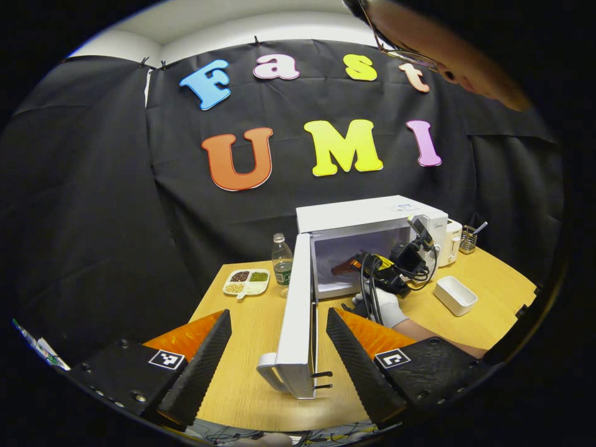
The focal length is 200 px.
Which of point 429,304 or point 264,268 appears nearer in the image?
point 429,304

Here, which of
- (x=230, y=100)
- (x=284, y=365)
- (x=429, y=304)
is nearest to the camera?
(x=284, y=365)

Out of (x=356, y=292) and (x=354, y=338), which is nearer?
(x=354, y=338)

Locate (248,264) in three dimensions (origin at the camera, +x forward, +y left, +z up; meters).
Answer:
(0.763, 0.197, -0.186)

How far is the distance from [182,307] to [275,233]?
0.61 metres

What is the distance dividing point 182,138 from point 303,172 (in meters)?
0.56

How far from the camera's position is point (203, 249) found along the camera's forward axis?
2.683 ft

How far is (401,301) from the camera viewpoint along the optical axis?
45.6cm

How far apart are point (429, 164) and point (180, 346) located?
115.0cm

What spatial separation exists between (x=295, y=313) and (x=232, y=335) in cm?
33.4

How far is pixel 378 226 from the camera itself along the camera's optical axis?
0.44 metres

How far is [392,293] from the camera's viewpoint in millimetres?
327

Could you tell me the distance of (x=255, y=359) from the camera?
1.062 ft

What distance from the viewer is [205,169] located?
29.01 inches

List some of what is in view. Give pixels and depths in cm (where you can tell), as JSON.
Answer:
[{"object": "wooden table", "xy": [248, 347], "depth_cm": 35.7}, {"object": "open white microwave oven", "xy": [362, 243], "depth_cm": 55.6}, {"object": "matt cloth wall", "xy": [92, 186]}, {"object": "swung-out white door", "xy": [297, 323], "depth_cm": 17.0}, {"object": "matt wood-grain tabletop", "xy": [254, 323], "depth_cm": 44.4}]

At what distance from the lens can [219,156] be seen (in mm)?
738

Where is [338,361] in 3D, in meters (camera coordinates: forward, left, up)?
(0.301, -0.087, -0.312)

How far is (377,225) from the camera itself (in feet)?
1.43
